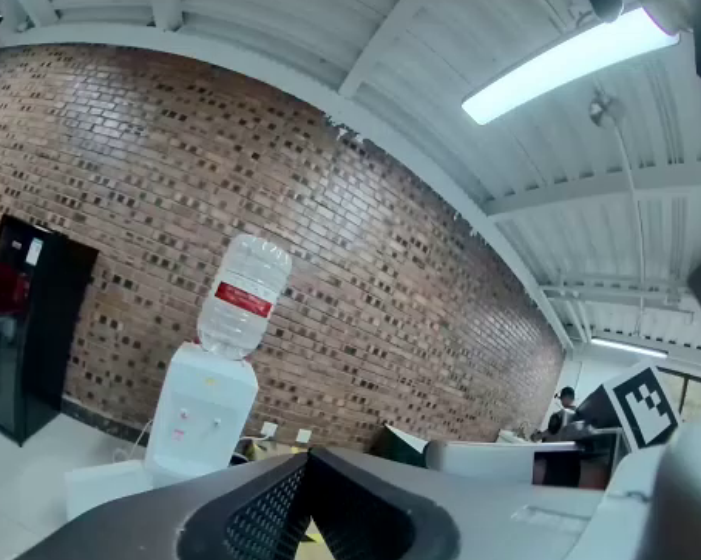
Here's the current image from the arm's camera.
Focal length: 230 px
Looking through the camera, the spot at pixel [413, 209] is about 171.6 cm away.
As far as I can tell, the dispenser at [206, 401] is 54.6 cm from the camera.
The distance of the spot at pixel [142, 232] from the dispenser at [206, 401] is about 97.3 cm.
